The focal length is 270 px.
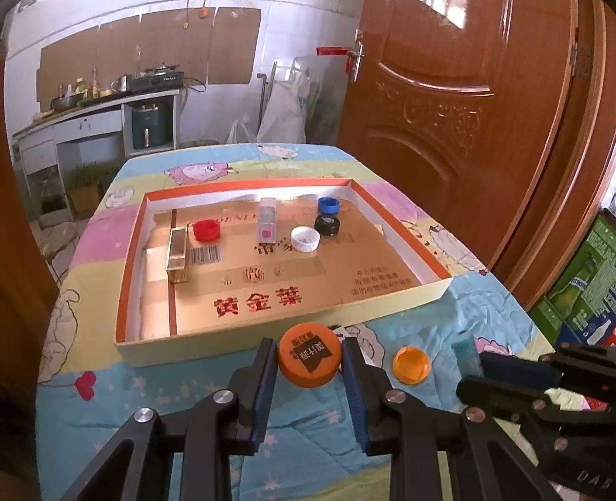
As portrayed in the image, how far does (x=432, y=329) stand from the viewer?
0.717 feet

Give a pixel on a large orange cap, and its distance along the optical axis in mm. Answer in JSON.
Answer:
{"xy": [310, 354], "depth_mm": 112}

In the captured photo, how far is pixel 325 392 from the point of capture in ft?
0.55

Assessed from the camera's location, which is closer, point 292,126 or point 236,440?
point 236,440

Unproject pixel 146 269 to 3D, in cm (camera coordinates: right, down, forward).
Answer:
(-15.9, 1.5, 22.9)

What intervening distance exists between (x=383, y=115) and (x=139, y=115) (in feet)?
4.60

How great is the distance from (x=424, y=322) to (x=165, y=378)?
0.733 ft

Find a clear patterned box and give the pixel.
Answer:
[266, 220]

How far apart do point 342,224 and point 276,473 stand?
11.12 inches

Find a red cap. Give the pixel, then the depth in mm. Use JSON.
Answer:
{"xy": [205, 230], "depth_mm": 270}

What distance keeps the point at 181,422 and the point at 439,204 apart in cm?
77.6

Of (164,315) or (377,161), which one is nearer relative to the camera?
(164,315)

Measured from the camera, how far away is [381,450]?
0.198 ft

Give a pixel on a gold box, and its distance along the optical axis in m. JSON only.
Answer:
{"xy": [177, 255], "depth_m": 0.225}

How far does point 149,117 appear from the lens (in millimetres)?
1287

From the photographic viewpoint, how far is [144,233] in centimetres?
26.4

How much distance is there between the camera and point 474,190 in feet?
1.89

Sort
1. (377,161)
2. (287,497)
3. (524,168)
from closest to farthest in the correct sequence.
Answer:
(287,497)
(524,168)
(377,161)

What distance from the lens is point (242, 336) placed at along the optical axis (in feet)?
0.56

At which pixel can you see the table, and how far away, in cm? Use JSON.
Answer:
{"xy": [191, 390], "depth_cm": 15.1}

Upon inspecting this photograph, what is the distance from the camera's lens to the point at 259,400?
7.6 centimetres

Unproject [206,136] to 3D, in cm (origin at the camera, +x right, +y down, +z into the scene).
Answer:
(-76.2, -87.8, 180.7)

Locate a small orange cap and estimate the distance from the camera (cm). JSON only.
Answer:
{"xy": [411, 364], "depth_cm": 18.5}
